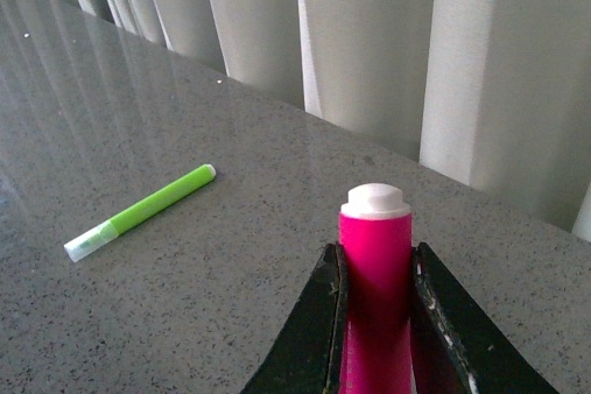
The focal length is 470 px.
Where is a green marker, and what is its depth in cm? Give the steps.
Position in the image: (166, 196)
Endpoints: (69, 253), (214, 168)
Apparent size = √((214 − 69)² + (253 − 168)²) = 168 px
True size ≈ 13.4 cm
Depth = focal length × true size ÷ apparent size = 470 × 13.4 ÷ 168 = 37.5 cm
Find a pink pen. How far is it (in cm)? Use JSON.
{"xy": [375, 216], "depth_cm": 9.1}
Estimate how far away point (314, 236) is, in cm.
37.0
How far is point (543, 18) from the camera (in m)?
0.323
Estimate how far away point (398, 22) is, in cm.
42.4
